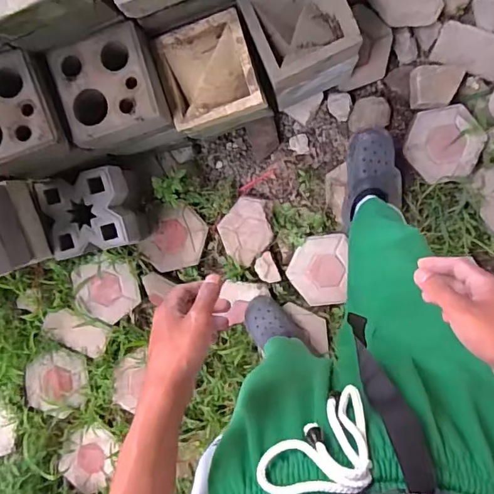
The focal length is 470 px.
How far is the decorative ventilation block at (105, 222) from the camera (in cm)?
119.7
